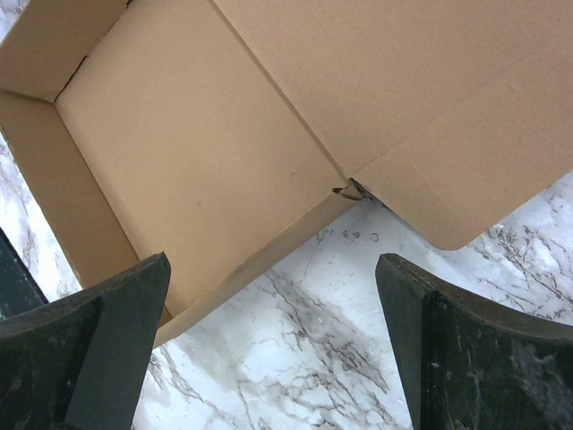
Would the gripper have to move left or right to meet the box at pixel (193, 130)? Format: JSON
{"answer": "left"}
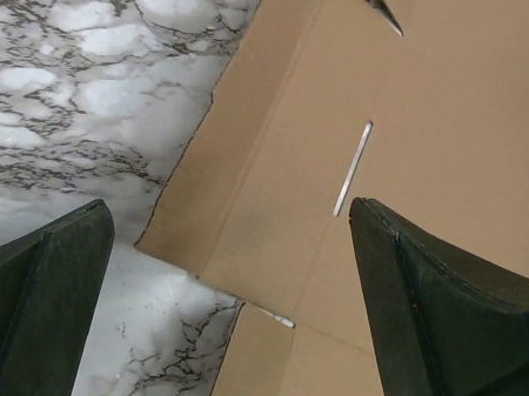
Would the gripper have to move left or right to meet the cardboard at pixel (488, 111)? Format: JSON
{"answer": "right"}
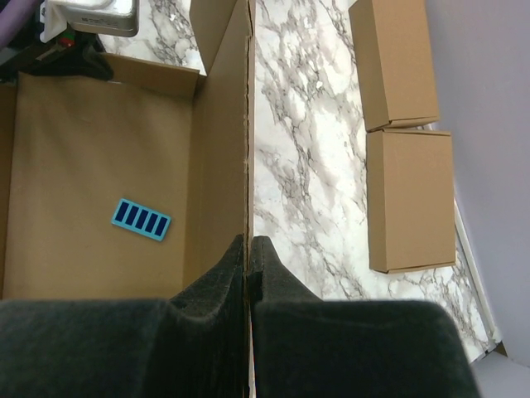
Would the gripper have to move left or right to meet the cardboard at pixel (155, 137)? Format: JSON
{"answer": "left"}
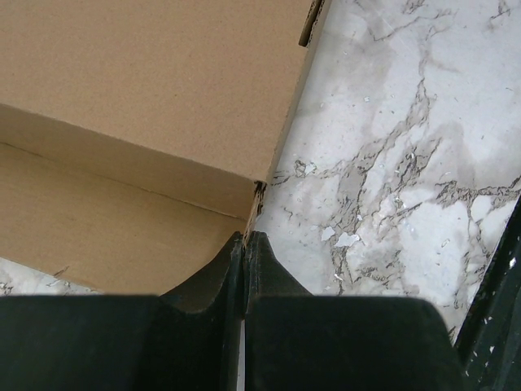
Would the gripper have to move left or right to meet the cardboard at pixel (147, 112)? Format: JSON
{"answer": "left"}
